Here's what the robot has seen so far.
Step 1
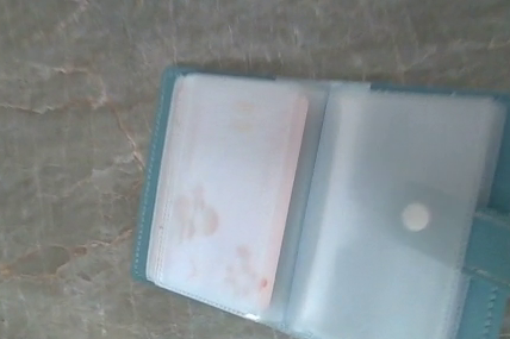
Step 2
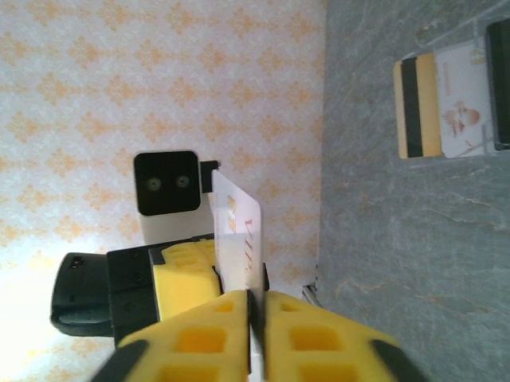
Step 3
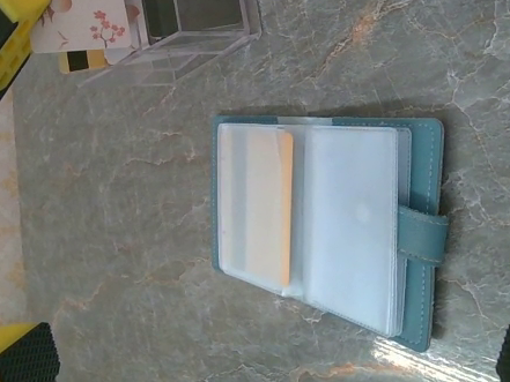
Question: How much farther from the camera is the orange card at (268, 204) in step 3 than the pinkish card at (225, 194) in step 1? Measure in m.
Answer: 0.06m

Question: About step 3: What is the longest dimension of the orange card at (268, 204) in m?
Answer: Roughly 0.09m

